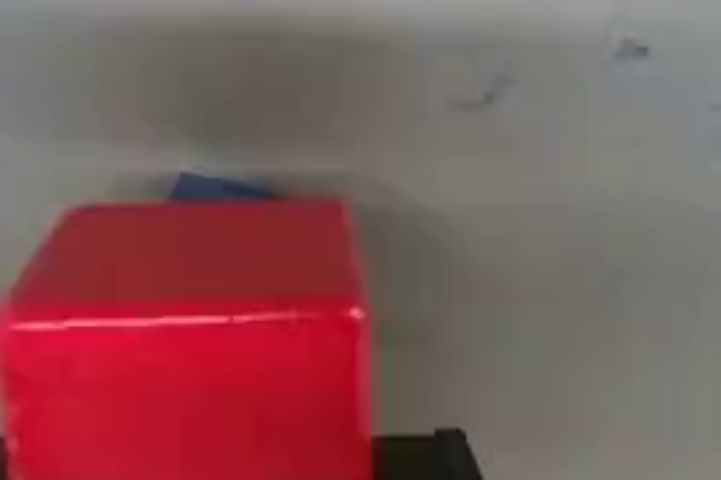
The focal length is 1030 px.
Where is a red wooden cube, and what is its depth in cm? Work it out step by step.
Position in the image: (181, 401)
Endpoints: (1, 415), (372, 415)
Size in pixels = 372 - 1 = 371 px
Actual size ≈ 4.4 cm
Distance = focal length * actual size / size in pixels = 1030 * 4.4 / 371 = 12.2 cm
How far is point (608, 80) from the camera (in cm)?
23.1
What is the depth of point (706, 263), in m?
0.240
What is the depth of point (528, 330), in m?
0.243
